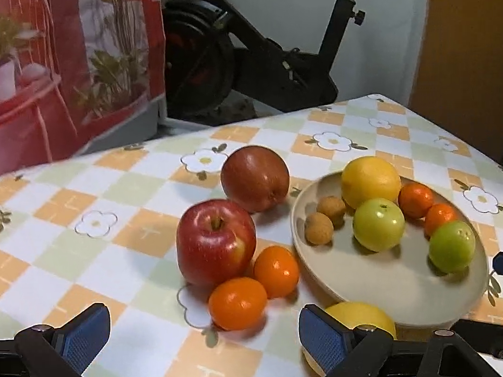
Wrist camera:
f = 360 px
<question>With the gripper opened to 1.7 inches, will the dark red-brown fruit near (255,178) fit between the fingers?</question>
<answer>No</answer>
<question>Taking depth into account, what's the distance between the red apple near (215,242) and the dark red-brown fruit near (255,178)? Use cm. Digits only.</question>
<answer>9.3</answer>
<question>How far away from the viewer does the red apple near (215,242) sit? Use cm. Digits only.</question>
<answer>24.7</answer>
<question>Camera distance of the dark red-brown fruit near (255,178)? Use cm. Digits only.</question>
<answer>31.3</answer>
